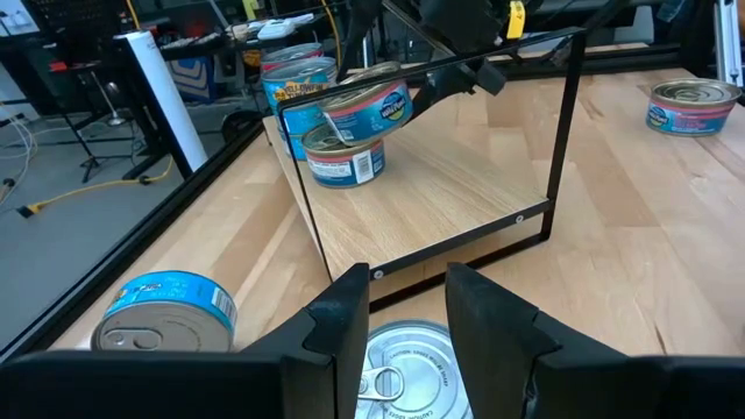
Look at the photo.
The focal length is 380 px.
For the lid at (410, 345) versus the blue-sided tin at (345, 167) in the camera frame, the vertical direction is down.
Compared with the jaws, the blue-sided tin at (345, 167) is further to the left in the image.
